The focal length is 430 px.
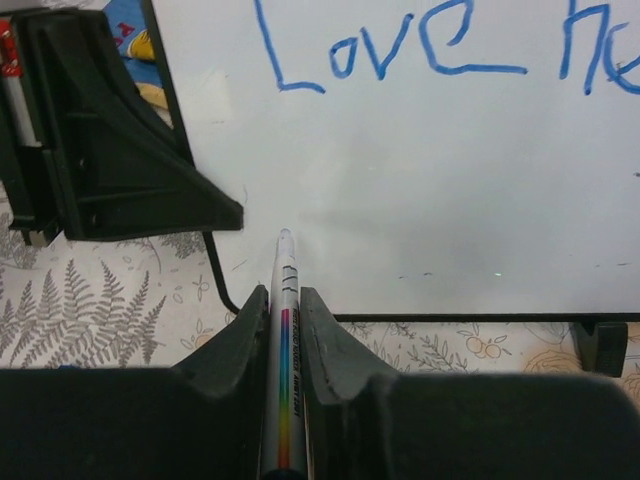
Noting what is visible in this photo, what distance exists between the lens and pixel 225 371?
0.077 meters

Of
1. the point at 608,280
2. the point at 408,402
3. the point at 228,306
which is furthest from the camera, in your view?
the point at 228,306

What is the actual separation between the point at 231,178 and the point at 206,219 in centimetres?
2.5

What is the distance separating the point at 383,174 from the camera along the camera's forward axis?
0.659ft

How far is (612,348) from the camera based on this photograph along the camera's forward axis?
0.222 meters

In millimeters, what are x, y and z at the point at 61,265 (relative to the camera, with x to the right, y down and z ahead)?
(-207, 20, 330)

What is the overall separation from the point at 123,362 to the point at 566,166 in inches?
11.03

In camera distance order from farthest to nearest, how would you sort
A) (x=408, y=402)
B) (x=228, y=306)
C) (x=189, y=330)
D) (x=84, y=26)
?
(x=189, y=330)
(x=228, y=306)
(x=84, y=26)
(x=408, y=402)

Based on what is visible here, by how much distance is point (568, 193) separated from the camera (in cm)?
20.0

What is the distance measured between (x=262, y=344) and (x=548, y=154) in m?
0.157

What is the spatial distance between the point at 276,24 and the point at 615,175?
159 mm

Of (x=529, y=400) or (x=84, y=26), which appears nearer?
(x=529, y=400)

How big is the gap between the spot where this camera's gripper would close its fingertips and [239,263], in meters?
0.097

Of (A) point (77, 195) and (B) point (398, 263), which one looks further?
(B) point (398, 263)

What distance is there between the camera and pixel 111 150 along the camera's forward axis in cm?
19.4

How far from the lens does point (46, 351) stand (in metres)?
0.294

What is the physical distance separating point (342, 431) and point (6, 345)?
35.1cm

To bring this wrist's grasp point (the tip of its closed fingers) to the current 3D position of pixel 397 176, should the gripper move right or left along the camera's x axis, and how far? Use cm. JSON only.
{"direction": "right", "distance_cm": 4.7}

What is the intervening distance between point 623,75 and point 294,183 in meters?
0.140

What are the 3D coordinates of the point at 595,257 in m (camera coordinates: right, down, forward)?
(0.131, 0.008, 0.214)

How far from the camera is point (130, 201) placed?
207 mm

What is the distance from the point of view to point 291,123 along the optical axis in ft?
0.648

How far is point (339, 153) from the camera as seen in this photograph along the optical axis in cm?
19.9

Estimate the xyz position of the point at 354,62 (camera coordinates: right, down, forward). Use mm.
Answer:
(14, -74, 182)

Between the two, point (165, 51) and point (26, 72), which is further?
point (165, 51)

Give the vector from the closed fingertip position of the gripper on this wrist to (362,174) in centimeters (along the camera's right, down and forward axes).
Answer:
(3.1, -5.0, 5.3)

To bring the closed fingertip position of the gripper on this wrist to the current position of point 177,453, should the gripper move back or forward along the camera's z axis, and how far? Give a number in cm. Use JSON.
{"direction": "back", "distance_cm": 11.0}
